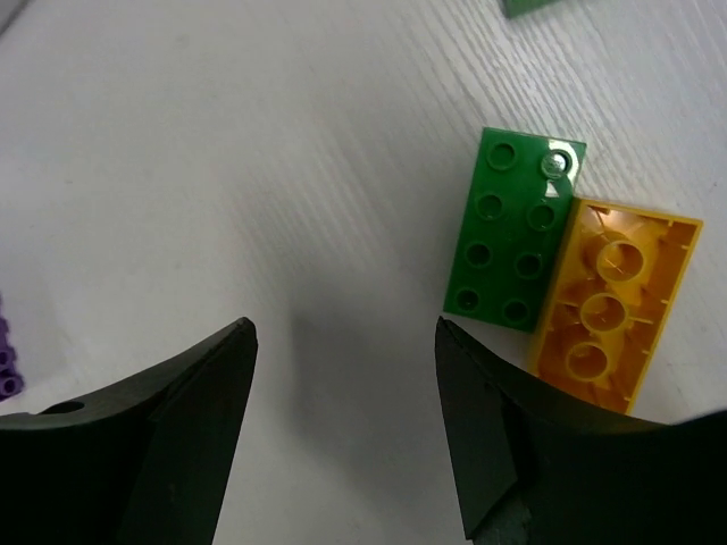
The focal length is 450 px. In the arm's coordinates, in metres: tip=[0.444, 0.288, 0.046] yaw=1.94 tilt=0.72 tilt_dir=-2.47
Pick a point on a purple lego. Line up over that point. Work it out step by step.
Purple lego: pixel (11, 380)
Going straight down, the gripper lands at: (364, 308)
Offset right in the image ≈ -0.196 m
Offset up in the image ≈ -0.057 m
Image right, in the arm's axes = (cos(yaw), sin(yaw)) = (cos(1.94), sin(1.94)) = (-0.361, 0.933)
Image up, in the arm's axes = (-sin(yaw), cos(yaw)) = (-0.933, -0.361)
Move = offset right · image right + offset up · image up = -0.196 · (-0.361, 0.933) + (-0.057) · (-0.933, -0.361) = (0.124, -0.162) m
Target = tip + move = (0.444, 0.288) + (0.124, -0.162) = (0.568, 0.126) m
Distance to move = √(0.124² + (-0.162)²) = 0.204 m
Lined up to begin with (within 0.02 m)? 0.204 ≥ 0.02, so no
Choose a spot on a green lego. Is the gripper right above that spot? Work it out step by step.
Green lego: pixel (526, 173)
Going straight down, the gripper lands at: (364, 308)
Offset right in the image ≈ 0.055 m
Offset up in the image ≈ 0.051 m
Image right, in the arm's axes = (cos(yaw), sin(yaw)) = (cos(1.94), sin(1.94)) = (-0.361, 0.933)
Image up, in the arm's axes = (-sin(yaw), cos(yaw)) = (-0.933, -0.361)
Move = offset right · image right + offset up · image up = 0.055 · (-0.361, 0.933) + 0.051 · (-0.933, -0.361) = (-0.067, 0.033) m
Target = tip + move = (0.444, 0.288) + (-0.067, 0.033) = (0.377, 0.321) m
Distance to move = √((-0.067)² + 0.033²) = 0.075 m
Lined up (within 0.02 m)? 0.075 ≥ 0.02, so no
